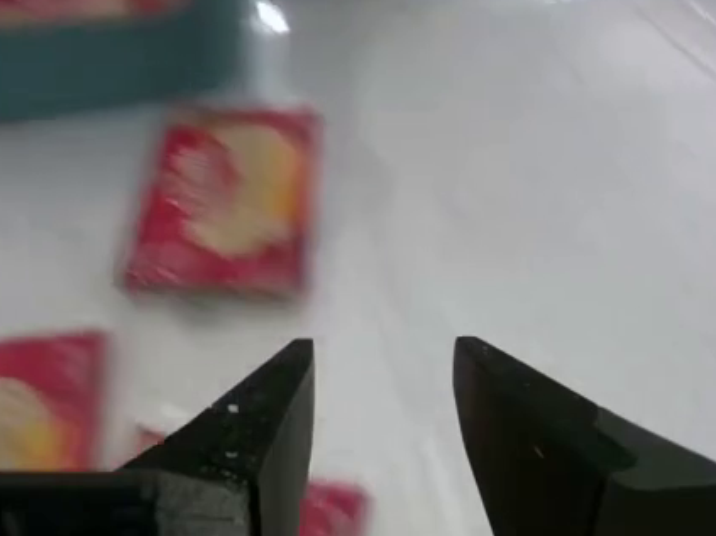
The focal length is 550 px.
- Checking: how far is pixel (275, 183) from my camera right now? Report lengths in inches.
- 12.7 in.
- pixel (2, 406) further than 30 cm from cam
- No.
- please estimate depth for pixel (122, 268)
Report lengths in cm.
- 28.5 cm.
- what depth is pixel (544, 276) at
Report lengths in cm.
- 30.5 cm.
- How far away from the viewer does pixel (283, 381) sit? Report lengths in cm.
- 8.3 cm.
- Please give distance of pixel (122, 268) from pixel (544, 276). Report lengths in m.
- 0.228 m.
